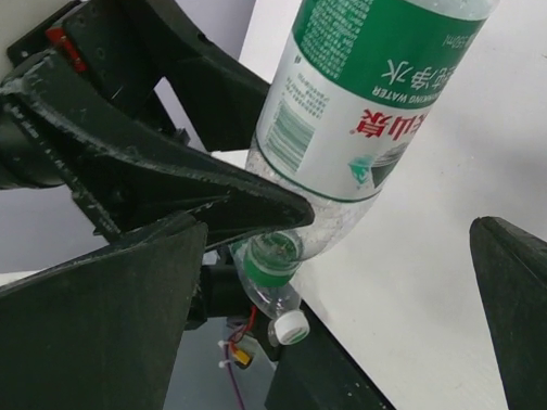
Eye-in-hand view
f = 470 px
> Checking alignment: is the barcode over 3 centimeters off the gripper's pointing line? Write 1 for yes and 0 for no.
0
> Which direction on screen, down or up, brings the barcode to the white cap at (291, 323)?
down
> Does the hand show up to the left of the white cap at (291, 323) in the frame? Write 1 for yes and 0 for no.
0
